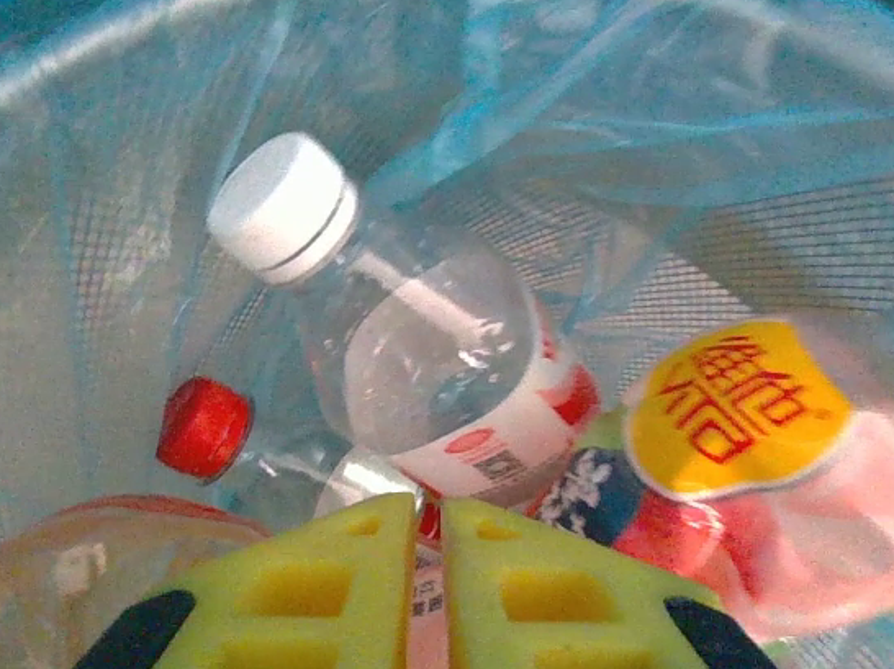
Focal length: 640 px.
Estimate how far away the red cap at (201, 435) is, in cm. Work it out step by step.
Real span ≈ 2.9 cm
Opposite edges: (189, 473), (219, 383)
Span in the image = √((219 − 189)² + (473 − 383)²) = 95 px
Distance from the camera = focal length × real span / span in the image = 640 × 2.9 / 95 = 19.5 cm
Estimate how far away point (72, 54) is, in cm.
10.9
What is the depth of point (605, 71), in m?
0.144
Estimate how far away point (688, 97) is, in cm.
14.3
